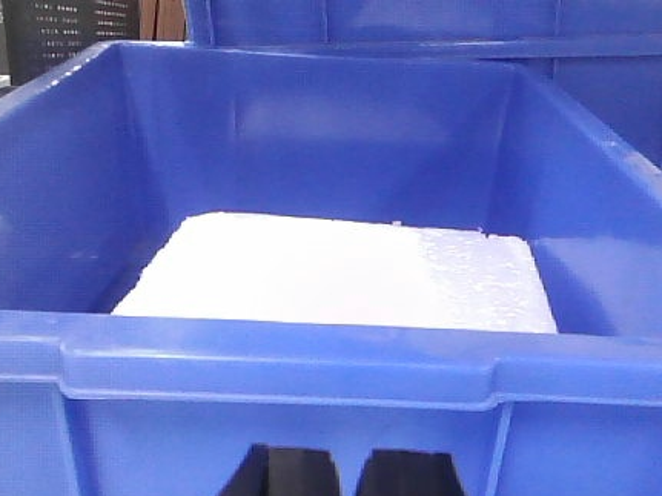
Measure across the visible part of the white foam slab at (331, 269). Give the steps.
Real size ~ 25.7 cm
Edges: (150, 262), (540, 279)
Size in pixels = sqrt((540 - 150)**2 + (279 - 262)**2) = 390 px
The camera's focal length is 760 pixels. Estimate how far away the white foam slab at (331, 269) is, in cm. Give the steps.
Distance from the camera = focal length * real size / size in pixels = 760 * 25.7 / 390 = 50.1 cm
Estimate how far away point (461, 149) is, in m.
0.65
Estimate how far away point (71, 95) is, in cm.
50.3
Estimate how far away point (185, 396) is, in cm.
21.4
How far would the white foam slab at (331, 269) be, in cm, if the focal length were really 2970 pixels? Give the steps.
Distance from the camera = focal length * real size / size in pixels = 2970 * 25.7 / 390 = 195.7 cm
